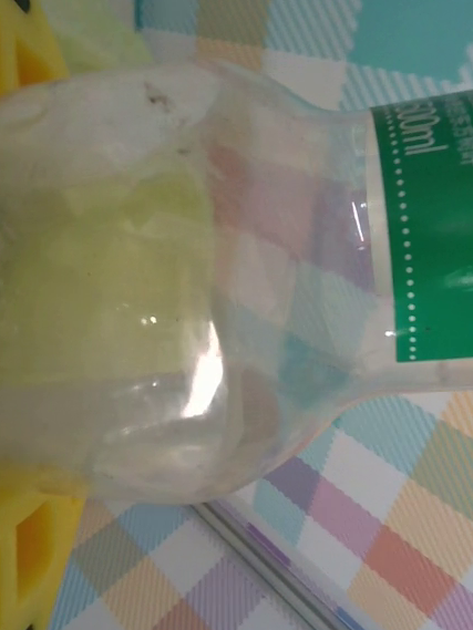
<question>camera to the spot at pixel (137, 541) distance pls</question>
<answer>71.9 cm.</answer>
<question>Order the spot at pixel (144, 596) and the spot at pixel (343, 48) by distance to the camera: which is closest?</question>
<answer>The spot at pixel (343, 48) sits closer.</answer>
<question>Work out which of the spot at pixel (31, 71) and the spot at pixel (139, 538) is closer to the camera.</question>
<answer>It looks like the spot at pixel (31, 71) is nearer.</answer>
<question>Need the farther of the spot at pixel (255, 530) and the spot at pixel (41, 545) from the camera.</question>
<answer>Looks like the spot at pixel (255, 530).</answer>
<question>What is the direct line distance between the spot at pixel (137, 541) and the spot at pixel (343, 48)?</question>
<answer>The distance is about 74.3 cm.</answer>
